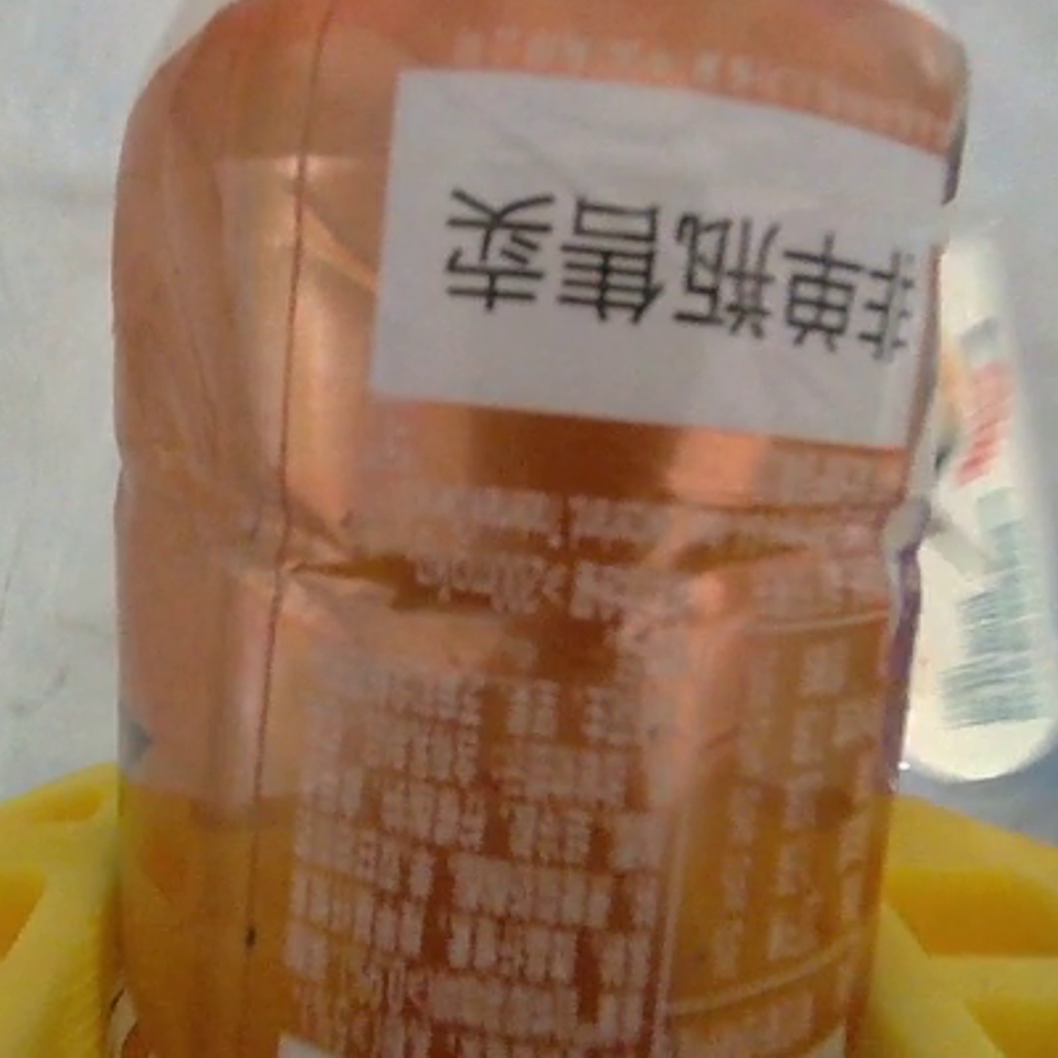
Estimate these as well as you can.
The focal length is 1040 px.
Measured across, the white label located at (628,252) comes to 1.8 cm.
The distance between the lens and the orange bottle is 5.5 cm.
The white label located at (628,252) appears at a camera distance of 5.5 cm.
